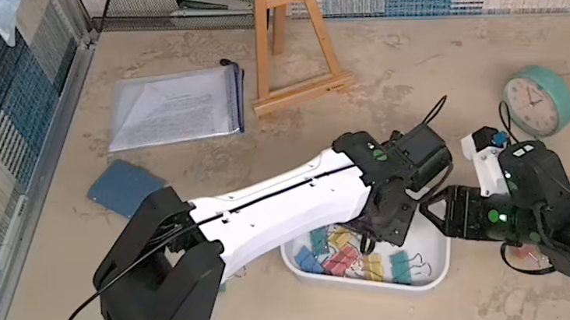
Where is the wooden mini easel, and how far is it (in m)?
(267, 100), 1.043 m
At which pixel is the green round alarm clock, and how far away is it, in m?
(539, 100), 0.990 m
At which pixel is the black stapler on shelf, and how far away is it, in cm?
(186, 4), 112.7 cm
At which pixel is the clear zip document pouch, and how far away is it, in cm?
(154, 110), 108.4 cm
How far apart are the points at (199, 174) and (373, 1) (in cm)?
50.1
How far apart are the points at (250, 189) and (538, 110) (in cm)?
61.5
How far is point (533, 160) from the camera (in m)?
0.66
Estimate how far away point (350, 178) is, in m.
0.58
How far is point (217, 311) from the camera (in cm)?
48.1
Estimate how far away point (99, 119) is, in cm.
108.5
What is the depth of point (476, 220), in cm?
75.0
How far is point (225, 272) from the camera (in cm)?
45.7
